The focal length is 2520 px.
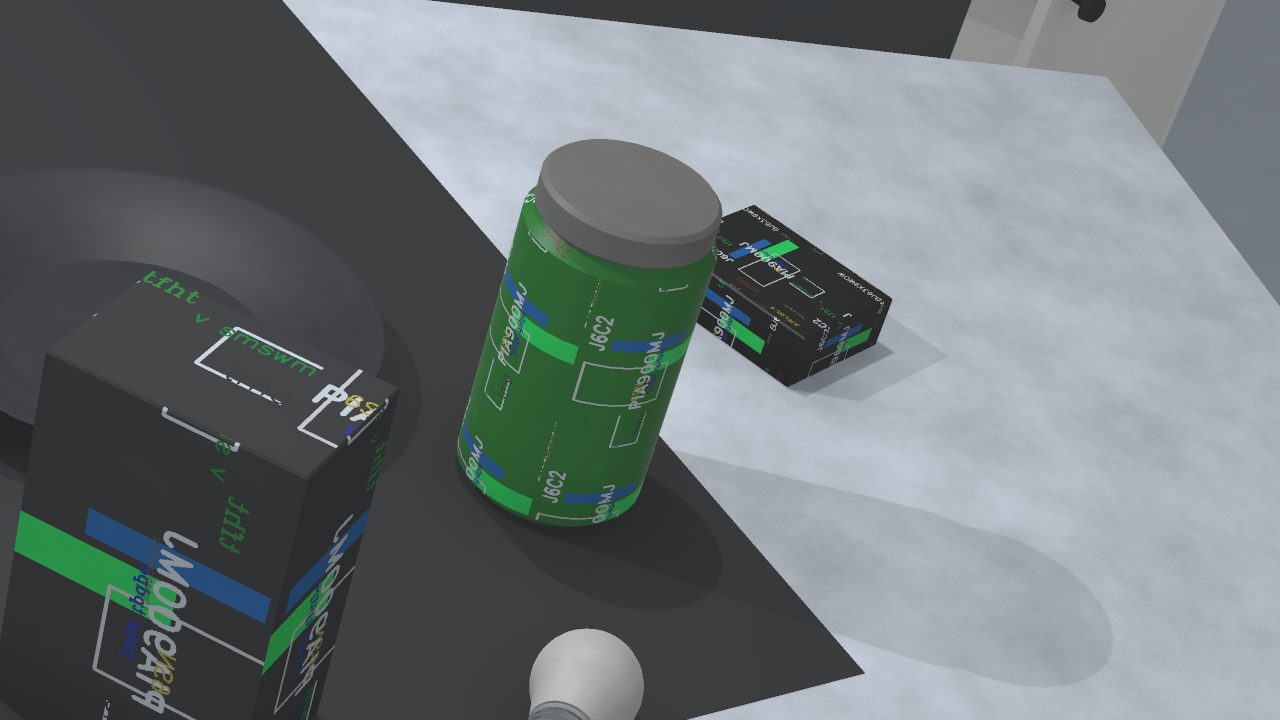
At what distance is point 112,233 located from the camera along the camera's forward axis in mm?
1101

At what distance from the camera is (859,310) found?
117.5 centimetres

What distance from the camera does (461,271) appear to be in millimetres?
1166

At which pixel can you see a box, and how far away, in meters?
(188, 516), 0.800 meters

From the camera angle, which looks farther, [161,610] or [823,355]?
[823,355]

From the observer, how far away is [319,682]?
2.920ft

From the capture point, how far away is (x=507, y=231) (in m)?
1.206

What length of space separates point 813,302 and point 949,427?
8.5cm

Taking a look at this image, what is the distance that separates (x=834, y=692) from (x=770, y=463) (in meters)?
0.145

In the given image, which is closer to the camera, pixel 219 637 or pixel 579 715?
pixel 219 637

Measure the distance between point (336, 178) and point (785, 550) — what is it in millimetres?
302

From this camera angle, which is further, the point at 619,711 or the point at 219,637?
the point at 619,711

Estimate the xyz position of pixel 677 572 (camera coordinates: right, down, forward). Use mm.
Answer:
(15, 86, 1026)

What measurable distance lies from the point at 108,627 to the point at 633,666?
0.630 ft

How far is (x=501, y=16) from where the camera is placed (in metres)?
1.385

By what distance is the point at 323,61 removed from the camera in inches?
50.88

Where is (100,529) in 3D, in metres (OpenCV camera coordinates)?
(-0.175, 0.055, 0.817)

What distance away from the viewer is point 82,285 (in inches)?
42.25
